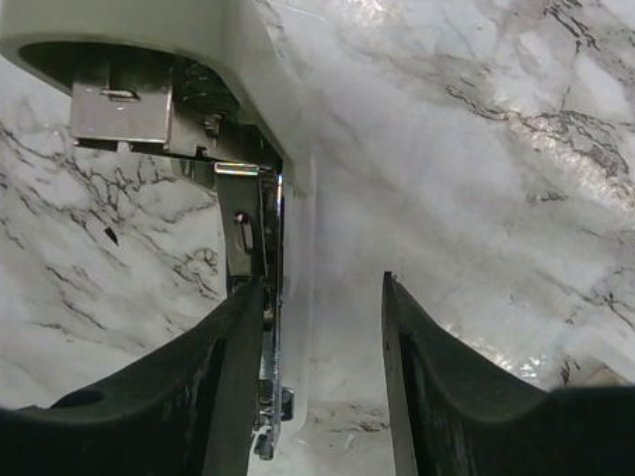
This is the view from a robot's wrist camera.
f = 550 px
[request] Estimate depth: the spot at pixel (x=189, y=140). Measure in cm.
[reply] 8.0 centimetres
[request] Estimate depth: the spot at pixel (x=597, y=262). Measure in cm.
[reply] 17.5 centimetres
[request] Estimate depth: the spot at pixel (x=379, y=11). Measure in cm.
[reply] 15.9 centimetres
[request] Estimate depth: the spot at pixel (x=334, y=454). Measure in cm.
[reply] 20.8 centimetres
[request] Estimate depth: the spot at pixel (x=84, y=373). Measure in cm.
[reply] 20.8 centimetres
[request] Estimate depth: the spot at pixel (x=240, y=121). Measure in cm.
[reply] 9.1 centimetres
